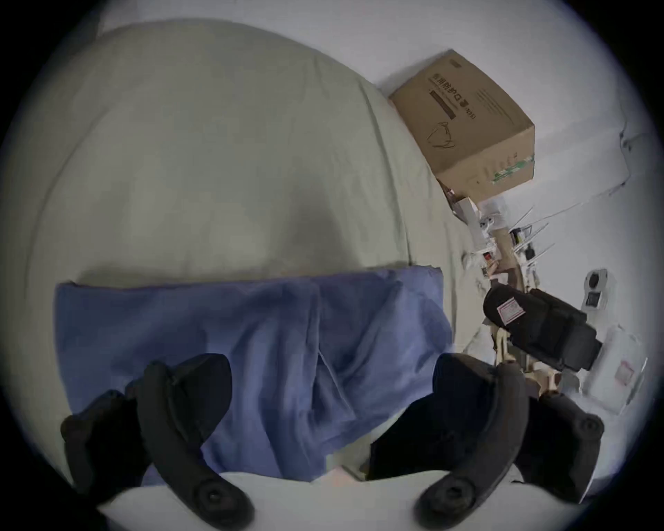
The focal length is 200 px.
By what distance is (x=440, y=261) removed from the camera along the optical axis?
409mm

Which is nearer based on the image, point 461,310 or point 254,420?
point 254,420

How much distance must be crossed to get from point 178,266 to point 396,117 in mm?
886

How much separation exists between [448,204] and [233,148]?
740 millimetres

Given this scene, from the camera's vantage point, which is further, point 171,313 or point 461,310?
point 461,310

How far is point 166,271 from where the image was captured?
0.109 metres

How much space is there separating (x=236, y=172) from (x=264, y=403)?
0.677 feet

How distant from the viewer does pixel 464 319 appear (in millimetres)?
444

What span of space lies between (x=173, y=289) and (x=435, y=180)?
31.69 inches

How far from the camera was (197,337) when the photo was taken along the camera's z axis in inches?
4.25

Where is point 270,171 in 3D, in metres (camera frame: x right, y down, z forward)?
(-0.066, -0.101, 0.188)

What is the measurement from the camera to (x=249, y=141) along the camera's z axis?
0.593 feet

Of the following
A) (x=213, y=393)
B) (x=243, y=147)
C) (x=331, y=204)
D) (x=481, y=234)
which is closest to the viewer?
(x=213, y=393)

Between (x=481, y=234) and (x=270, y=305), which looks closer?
(x=270, y=305)

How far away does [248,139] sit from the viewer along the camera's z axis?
180mm

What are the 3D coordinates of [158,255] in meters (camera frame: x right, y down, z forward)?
(-0.127, -0.008, 0.107)

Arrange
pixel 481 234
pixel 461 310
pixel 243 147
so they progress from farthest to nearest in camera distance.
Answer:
pixel 481 234
pixel 461 310
pixel 243 147

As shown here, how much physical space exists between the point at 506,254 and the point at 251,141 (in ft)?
6.071

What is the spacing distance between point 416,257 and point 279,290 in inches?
10.29

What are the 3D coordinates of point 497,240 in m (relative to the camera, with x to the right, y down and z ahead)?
(1.359, -0.212, 1.244)

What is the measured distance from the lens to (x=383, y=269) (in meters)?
0.257

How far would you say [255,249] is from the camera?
6.25 inches

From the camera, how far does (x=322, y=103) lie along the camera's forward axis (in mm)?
304
